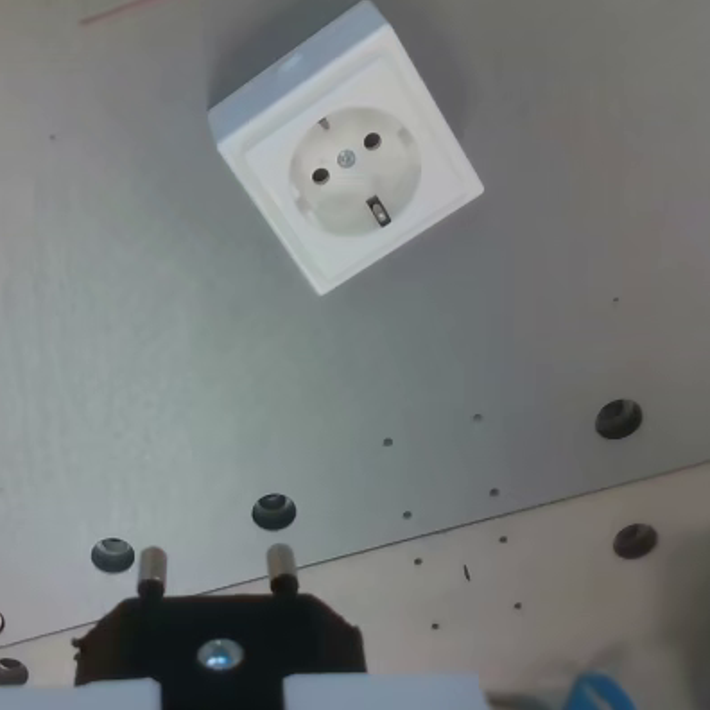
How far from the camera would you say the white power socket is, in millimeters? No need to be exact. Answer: ~339 millimeters
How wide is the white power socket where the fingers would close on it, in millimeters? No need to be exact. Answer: ~59 millimeters
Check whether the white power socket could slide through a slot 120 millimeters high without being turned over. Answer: yes
